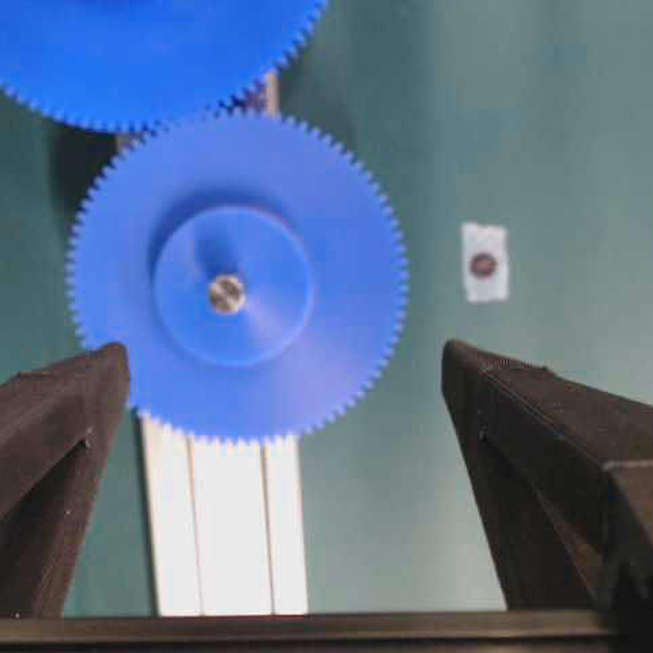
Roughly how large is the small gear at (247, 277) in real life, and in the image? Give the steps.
Physical size ~ 12.3 cm
Endpoints: (68, 277), (406, 277)
Size in pixels = 406 - 68 = 338 px
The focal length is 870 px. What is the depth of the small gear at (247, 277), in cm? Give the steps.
Distance from the camera = focal length * physical size / size in pixels = 870 * 12.3 / 338 = 31.7 cm
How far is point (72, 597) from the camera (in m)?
0.394
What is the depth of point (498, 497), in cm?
13.6
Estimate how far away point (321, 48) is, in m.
0.350
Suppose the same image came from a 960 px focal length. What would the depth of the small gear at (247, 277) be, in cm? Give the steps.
Distance from the camera = focal length * physical size / size in pixels = 960 * 12.3 / 338 = 34.9 cm
